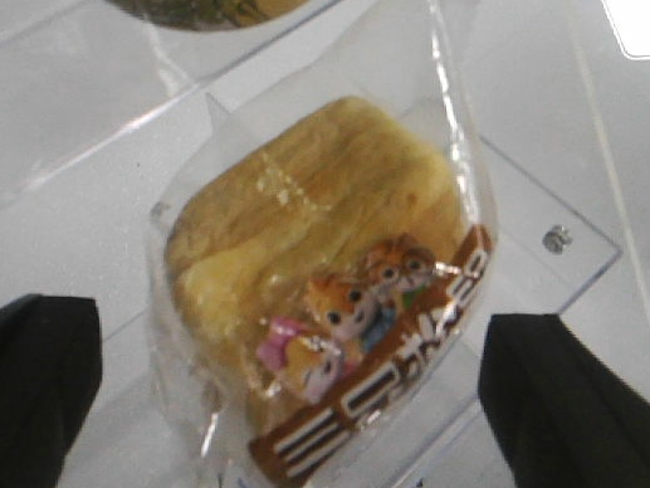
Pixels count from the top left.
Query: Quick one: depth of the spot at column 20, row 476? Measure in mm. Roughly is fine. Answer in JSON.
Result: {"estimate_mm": 75}
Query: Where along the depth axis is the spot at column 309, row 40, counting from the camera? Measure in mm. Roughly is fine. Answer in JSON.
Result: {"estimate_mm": 404}
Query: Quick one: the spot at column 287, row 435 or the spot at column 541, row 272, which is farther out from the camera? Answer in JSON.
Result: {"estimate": "spot at column 541, row 272"}
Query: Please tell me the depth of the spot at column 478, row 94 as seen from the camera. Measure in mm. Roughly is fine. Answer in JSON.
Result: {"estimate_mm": 387}
